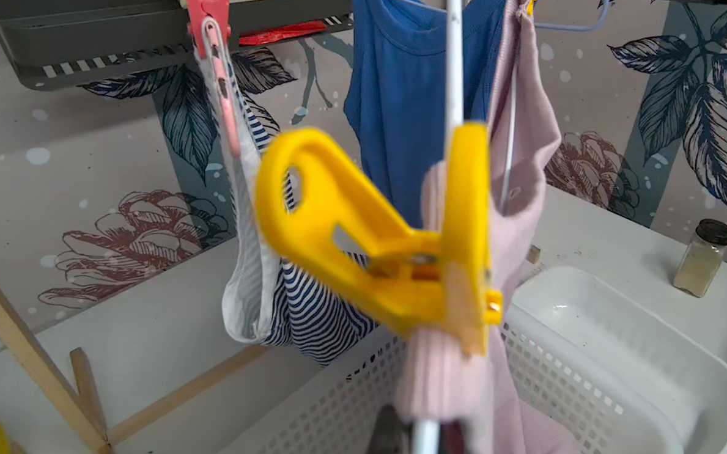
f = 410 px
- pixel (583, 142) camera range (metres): 0.822
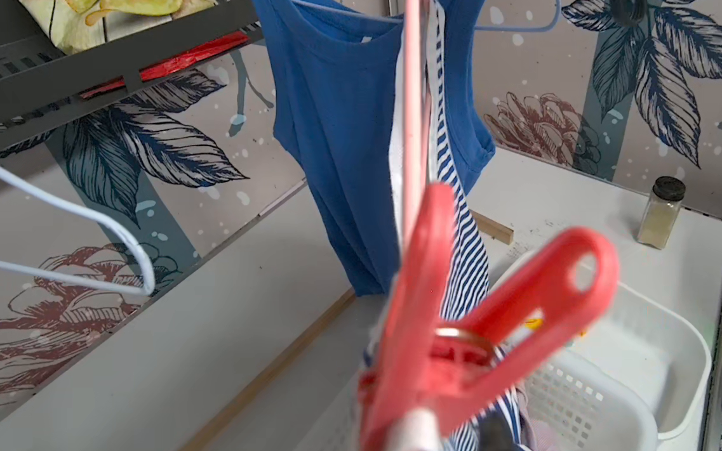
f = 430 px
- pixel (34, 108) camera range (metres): 0.410
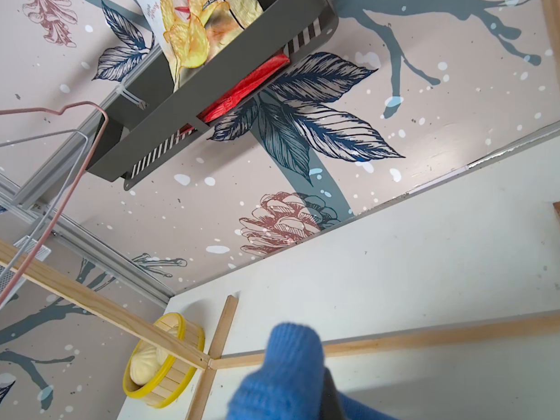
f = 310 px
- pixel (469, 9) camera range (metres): 0.409
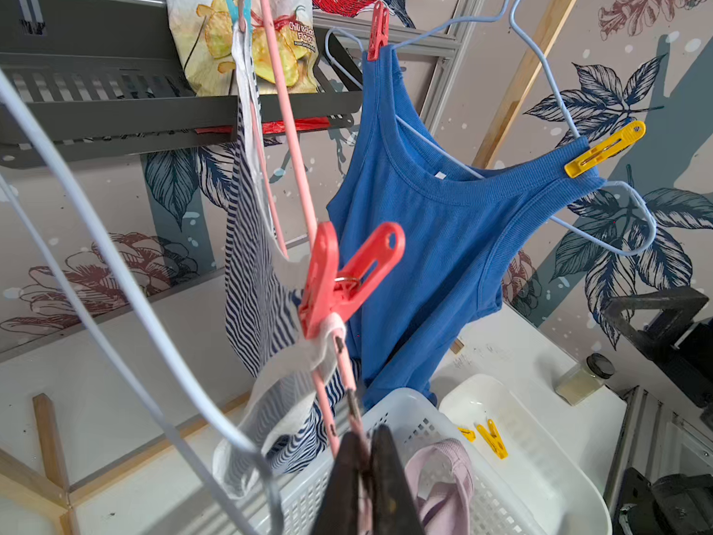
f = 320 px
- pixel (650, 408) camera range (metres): 0.674
